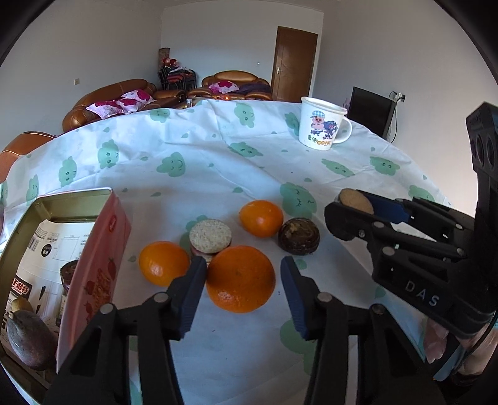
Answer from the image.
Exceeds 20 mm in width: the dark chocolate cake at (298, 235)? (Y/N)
Y
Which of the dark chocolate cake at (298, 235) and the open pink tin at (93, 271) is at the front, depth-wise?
Between the dark chocolate cake at (298, 235) and the open pink tin at (93, 271), the one more in the foreground is the open pink tin.
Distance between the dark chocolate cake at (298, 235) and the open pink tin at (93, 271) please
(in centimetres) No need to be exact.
The vector from the dark chocolate cake at (298, 235) to the open pink tin at (93, 271) has a length of 17 cm.
